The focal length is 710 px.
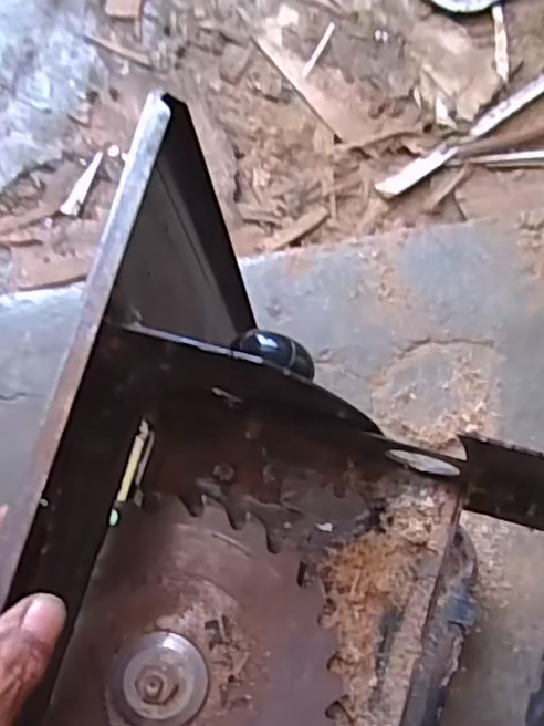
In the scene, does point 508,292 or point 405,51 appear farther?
point 405,51

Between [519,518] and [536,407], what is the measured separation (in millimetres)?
221

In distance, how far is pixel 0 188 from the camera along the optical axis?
880 mm

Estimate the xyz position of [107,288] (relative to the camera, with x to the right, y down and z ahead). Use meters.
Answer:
(-0.065, -0.027, 0.294)

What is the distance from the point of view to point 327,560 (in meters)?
0.38

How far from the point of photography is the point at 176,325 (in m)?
0.47

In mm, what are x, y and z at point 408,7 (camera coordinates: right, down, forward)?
(158, -393, 878)

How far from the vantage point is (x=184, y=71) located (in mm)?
886

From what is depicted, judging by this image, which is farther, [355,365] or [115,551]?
[355,365]

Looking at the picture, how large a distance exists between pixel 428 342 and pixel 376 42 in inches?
16.36

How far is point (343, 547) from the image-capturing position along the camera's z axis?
1.250 ft

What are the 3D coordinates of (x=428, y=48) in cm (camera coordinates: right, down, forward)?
(17.6, -34.1, 85.2)

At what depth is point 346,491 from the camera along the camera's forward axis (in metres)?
0.39

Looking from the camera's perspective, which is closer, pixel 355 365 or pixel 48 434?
pixel 48 434

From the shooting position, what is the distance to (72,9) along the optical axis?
0.94 m

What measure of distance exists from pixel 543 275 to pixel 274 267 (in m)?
0.24

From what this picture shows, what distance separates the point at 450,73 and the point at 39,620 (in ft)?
2.50

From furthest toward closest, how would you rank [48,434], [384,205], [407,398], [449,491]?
[384,205] → [407,398] → [449,491] → [48,434]

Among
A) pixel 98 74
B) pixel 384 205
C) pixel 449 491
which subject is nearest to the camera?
pixel 449 491

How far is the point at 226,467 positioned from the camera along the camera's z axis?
39.4 cm

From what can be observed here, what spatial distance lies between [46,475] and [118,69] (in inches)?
29.14

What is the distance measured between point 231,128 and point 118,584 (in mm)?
609

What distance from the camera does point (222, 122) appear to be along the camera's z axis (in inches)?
33.72
